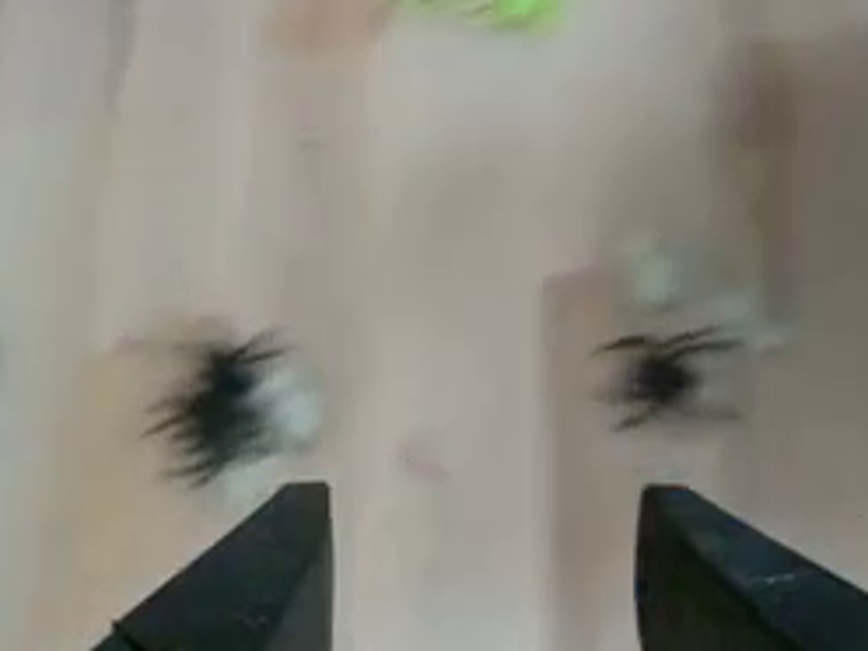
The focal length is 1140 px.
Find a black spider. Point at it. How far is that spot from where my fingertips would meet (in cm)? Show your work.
Where the fingertips would meet: pixel (512, 549), depth ~ 10.9 cm
Black spider: pixel (211, 421), depth ~ 30.2 cm
Ahead = object depth - fingertip depth = 30.2 - 10.9 = 19.3 cm
Right of the fingertips ~ -6.1 cm
Down from the fingertips ~ -0.1 cm
Straight-line distance = sqrt(ahead**2 + right**2 + down**2) = sqrt(19.3**2 + (-6.1)**2 + (-0.1)**2) = 20.2 cm
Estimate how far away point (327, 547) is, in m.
0.094
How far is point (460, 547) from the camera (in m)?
0.278
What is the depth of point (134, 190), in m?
0.339
